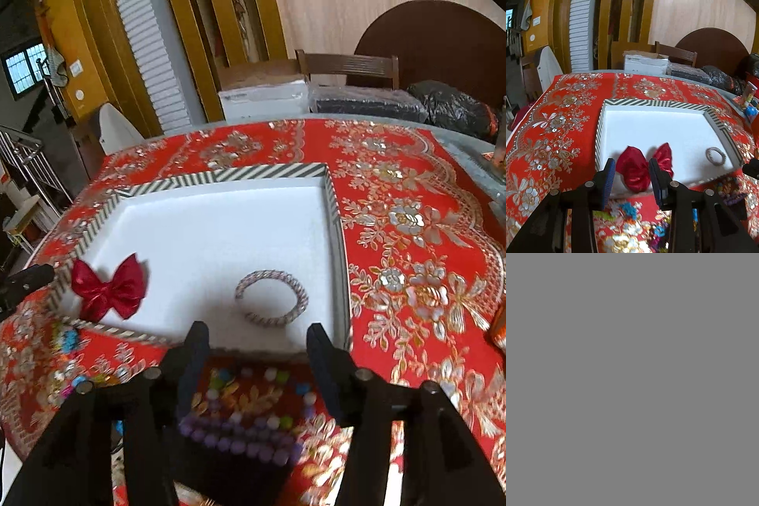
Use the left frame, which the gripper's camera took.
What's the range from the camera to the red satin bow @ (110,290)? approximately 223 millimeters
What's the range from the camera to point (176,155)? approximately 472 millimeters
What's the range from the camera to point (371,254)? approximately 216 millimeters
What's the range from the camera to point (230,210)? approximately 295 millimeters
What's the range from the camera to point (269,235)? approximately 254 millimeters
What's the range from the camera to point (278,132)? approximately 448 millimeters
